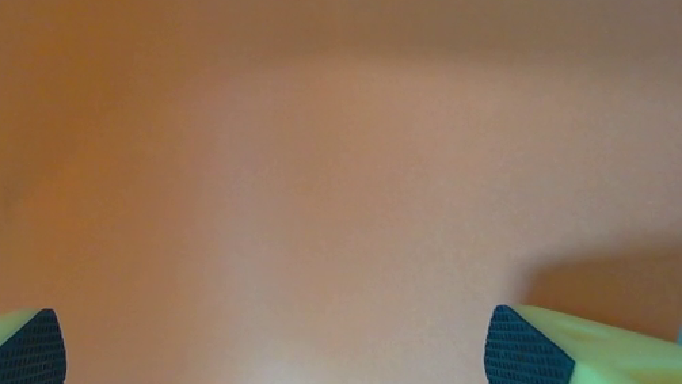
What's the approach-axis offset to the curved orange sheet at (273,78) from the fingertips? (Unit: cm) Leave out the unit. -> 5.0
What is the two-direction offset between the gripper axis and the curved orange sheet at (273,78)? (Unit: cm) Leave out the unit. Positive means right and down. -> 0.0, -2.9
